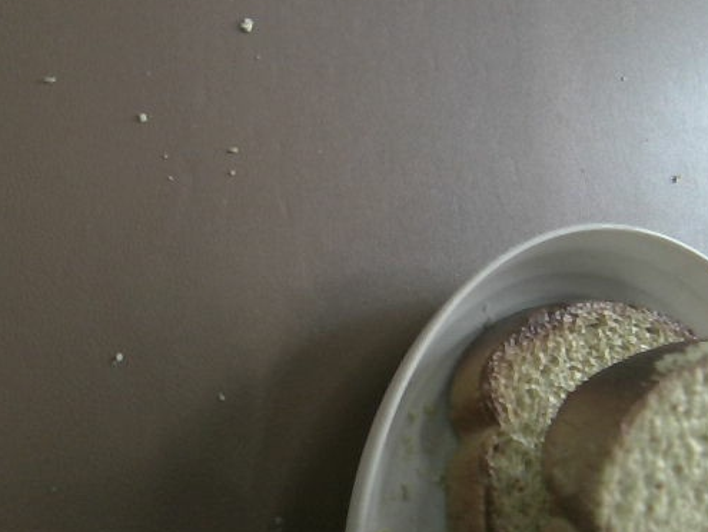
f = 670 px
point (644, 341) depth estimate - 21 centimetres.
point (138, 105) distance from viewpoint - 17 centimetres.
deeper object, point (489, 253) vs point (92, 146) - Point (489, 253).
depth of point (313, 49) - 20 centimetres.
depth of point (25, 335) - 15 centimetres.
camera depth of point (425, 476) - 18 centimetres.
